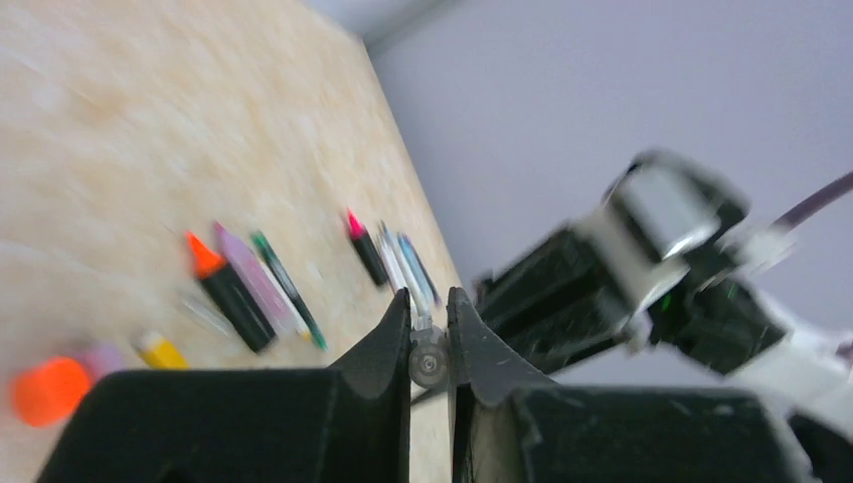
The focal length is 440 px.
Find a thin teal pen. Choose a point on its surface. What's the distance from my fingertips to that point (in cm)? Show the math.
Where the fingertips would meet: pixel (433, 298), depth ~ 14.9 cm
Thin teal pen: pixel (259, 238), depth ~ 36.8 cm
Ahead = object depth - fingertip depth = 36.8 - 14.9 = 21.9 cm
Right of the fingertips ~ -14.8 cm
Down from the fingertips ~ -2.1 cm
Distance = sqrt(ahead**2 + right**2 + down**2) = sqrt(21.9**2 + (-14.8)**2 + (-2.1)**2) = 26.5 cm
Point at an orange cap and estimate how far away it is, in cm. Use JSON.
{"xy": [51, 386], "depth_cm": 19.3}
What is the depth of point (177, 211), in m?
0.314
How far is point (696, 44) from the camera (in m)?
0.680
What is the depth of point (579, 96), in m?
0.746
